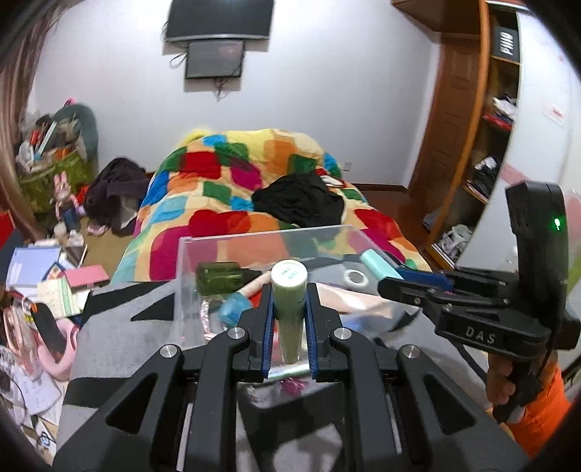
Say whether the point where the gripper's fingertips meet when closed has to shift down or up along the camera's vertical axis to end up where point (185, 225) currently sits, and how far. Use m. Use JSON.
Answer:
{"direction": "up", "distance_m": 0.055}

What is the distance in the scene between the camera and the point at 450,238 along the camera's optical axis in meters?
1.30

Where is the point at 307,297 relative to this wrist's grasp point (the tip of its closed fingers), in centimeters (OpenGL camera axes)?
(0.9, 0.4, 2.4)

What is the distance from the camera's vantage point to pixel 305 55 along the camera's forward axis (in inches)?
50.68

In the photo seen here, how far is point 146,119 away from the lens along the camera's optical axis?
1222 mm

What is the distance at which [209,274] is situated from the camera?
0.25 metres

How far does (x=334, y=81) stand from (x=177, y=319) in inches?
75.26

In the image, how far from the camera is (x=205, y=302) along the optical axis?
24.5 centimetres

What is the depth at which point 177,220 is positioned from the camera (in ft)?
1.69

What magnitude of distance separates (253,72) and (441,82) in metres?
1.81

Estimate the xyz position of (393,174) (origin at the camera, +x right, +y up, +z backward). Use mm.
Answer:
(1163, 675, -2278)

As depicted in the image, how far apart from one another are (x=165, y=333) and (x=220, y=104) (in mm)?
1612

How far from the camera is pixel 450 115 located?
148.7cm

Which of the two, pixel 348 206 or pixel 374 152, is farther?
pixel 374 152

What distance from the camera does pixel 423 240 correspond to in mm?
1585

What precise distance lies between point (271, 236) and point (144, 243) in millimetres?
353

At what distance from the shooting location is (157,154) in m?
1.41

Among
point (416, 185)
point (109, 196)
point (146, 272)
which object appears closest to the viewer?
point (146, 272)

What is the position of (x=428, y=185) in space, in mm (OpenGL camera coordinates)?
(1438, 509, -1977)

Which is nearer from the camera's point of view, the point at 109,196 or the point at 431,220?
the point at 109,196

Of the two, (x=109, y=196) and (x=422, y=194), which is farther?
(x=422, y=194)

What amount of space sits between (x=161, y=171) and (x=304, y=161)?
585 millimetres

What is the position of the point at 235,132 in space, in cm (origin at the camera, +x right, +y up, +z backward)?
(-23.0, 42.8, -84.7)

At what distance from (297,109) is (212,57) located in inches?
30.87

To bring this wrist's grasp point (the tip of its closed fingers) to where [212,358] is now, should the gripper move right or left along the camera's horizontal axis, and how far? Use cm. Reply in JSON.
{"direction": "left", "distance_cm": 2.6}

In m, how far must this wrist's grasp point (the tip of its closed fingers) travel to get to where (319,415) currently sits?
0.14

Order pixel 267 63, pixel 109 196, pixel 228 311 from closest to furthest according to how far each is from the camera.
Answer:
pixel 228 311 < pixel 109 196 < pixel 267 63
